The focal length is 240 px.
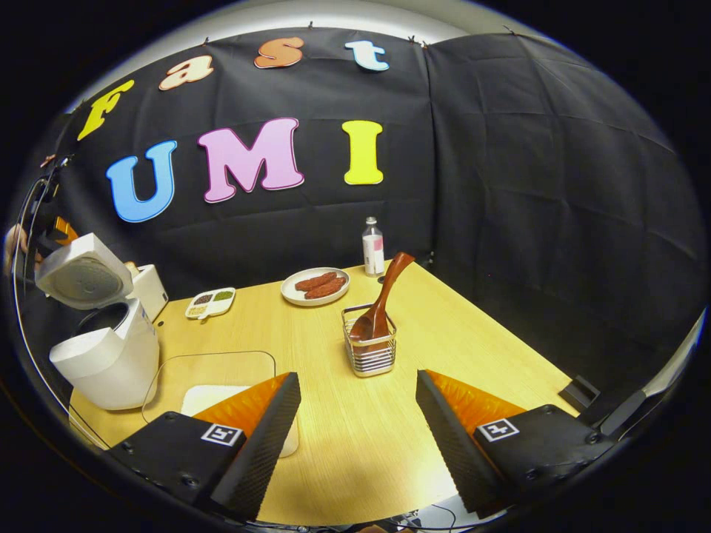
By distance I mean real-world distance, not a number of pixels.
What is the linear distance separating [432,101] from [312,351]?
1266 mm

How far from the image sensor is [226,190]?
2.259 feet

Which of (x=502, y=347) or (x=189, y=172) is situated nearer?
(x=502, y=347)

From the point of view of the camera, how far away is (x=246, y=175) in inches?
27.47

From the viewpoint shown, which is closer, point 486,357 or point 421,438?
point 421,438

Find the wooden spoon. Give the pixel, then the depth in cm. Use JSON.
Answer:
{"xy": [382, 300], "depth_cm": 38.5}

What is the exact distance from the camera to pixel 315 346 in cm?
44.4

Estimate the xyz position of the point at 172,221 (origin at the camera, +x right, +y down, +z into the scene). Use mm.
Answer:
(-639, -184, 637)

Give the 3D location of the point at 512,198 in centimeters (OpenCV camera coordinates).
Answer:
(57.3, -28.9, 70.0)

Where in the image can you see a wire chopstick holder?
(369, 349)

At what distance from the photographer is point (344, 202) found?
871 mm

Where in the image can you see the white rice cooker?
(102, 348)

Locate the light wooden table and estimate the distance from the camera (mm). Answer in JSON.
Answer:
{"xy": [472, 333], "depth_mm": 425}

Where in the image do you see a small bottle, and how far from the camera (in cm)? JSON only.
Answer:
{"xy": [372, 248], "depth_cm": 68.9}

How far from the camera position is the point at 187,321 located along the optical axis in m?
0.537

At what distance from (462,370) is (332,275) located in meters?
0.488

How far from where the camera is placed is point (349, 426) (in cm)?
26.2

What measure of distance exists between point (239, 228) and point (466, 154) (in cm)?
94.8

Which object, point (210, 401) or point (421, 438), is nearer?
point (421, 438)

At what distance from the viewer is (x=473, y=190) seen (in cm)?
83.8

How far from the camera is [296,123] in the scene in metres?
0.699

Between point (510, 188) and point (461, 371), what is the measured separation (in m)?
0.752

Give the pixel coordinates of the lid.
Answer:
[84,277]
